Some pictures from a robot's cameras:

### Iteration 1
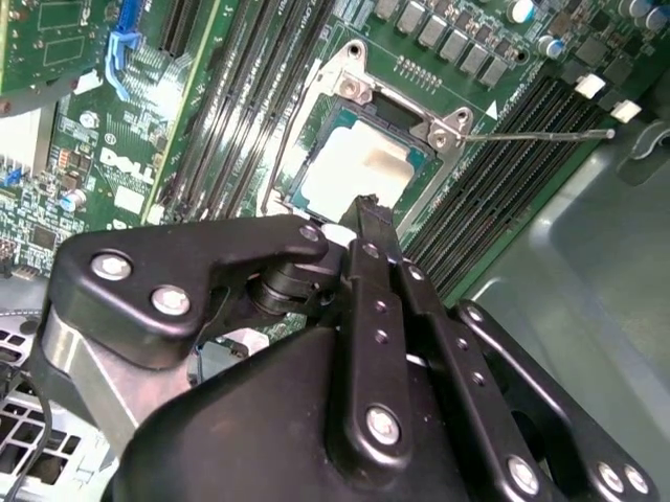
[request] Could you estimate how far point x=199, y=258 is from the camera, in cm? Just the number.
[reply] 8.5
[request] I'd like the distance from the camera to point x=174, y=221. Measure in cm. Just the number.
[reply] 20.9
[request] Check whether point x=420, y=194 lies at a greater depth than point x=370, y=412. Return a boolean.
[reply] True
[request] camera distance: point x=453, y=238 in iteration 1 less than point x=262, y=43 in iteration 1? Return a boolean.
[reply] False

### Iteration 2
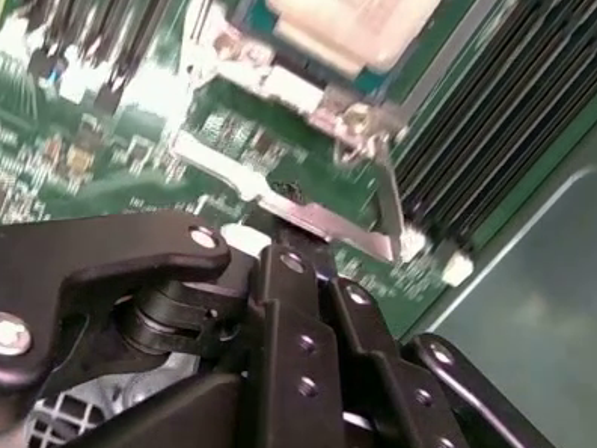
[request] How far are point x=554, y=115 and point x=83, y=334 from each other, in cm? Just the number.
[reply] 16.2
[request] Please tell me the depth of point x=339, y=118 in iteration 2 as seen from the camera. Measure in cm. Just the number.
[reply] 18.9
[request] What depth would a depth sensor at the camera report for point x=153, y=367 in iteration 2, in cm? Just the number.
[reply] 10.9
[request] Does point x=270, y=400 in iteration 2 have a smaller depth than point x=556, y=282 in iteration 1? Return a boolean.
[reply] True
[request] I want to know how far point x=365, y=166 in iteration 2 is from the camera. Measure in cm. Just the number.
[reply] 20.4
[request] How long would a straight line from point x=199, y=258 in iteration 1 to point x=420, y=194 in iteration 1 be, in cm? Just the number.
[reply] 14.3
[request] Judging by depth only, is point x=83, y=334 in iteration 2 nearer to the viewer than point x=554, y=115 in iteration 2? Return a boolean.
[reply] True
